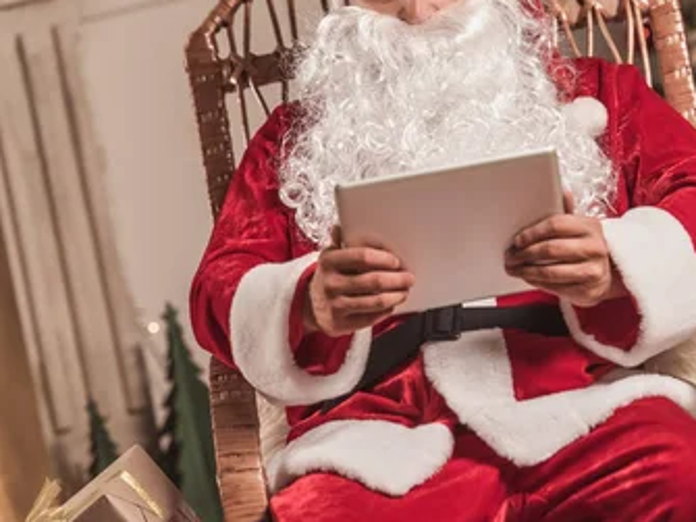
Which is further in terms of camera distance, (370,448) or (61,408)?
(61,408)

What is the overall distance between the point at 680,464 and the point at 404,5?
3.15ft

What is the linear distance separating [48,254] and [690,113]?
97.5 inches

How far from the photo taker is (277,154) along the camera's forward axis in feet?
13.7

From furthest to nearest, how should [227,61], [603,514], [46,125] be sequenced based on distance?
1. [46,125]
2. [227,61]
3. [603,514]

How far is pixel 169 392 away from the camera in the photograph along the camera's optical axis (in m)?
6.62

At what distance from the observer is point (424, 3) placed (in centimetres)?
408

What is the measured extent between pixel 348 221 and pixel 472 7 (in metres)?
0.86

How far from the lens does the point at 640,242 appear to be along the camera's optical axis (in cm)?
358

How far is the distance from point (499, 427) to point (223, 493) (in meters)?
0.36

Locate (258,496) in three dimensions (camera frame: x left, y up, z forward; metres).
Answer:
(0.11, -0.29, 3.71)

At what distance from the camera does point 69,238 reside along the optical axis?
254 inches

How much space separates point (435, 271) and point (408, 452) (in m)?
0.32

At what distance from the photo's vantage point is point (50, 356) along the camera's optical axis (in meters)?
6.43

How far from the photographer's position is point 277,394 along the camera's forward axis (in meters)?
3.77

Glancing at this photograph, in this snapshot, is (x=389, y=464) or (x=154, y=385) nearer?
(x=389, y=464)

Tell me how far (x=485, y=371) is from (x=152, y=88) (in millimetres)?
3051

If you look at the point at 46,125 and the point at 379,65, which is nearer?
the point at 379,65

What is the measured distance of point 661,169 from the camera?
154 inches

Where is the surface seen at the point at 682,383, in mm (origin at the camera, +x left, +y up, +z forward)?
(-424, -155, 3746)

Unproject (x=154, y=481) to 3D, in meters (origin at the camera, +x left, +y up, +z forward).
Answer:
(0.26, -0.30, 4.03)

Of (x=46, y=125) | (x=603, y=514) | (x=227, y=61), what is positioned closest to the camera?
(x=603, y=514)

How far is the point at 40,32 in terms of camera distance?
640cm
